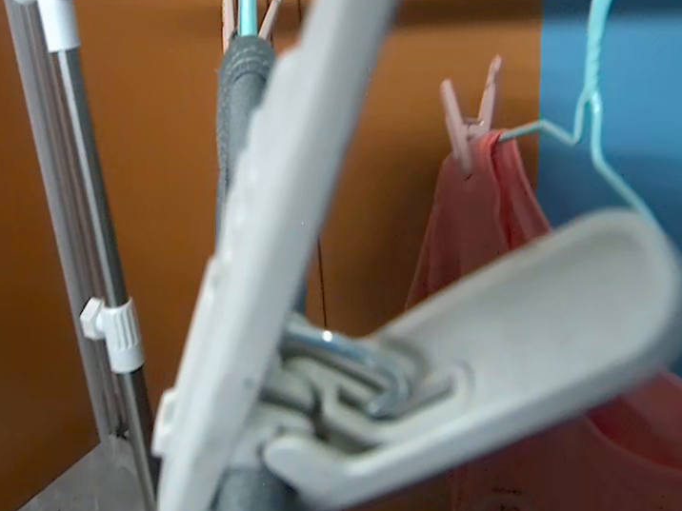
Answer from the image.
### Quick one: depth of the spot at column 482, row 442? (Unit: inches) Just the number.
3.2

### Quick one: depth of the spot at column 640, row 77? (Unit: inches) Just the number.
17.6

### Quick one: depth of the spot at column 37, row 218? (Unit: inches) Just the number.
32.3

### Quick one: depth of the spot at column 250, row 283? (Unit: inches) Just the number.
2.9

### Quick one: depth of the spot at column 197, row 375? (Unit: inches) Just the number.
3.2

